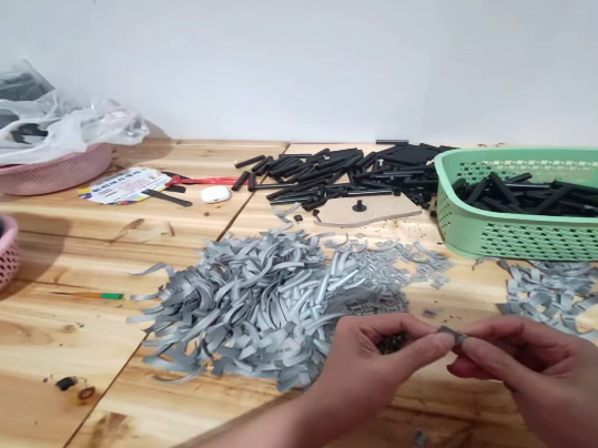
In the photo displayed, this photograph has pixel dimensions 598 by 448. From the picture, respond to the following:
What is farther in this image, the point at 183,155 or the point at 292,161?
the point at 183,155

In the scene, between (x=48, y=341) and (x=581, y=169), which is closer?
(x=48, y=341)

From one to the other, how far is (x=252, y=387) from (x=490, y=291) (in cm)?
29.6

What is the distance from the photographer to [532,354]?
0.798 feet

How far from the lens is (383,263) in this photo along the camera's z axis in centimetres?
44.8

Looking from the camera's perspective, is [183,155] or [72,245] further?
[183,155]

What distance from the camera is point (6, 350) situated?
0.400m

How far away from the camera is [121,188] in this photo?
27.17 inches

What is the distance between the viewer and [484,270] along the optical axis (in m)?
0.430

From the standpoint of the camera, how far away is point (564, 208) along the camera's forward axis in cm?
43.4

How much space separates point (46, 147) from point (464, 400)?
725 millimetres

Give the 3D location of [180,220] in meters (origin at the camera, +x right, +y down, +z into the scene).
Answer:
(-0.196, -0.008, 0.578)

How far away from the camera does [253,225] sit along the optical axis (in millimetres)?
551

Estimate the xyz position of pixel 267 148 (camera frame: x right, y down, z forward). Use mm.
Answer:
(-73, -234, 796)

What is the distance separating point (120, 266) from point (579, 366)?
0.516m

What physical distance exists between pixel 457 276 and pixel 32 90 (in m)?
1.016

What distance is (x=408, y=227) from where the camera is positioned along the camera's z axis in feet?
1.686

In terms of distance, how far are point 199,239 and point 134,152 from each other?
48.8 centimetres

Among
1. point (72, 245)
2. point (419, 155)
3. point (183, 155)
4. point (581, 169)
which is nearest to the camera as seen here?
point (581, 169)

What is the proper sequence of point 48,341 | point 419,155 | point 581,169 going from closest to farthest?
point 48,341
point 581,169
point 419,155

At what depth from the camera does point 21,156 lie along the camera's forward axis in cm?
56.2

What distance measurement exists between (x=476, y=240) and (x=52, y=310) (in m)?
0.534

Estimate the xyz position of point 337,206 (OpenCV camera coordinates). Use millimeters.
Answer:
(62, -38, 557)
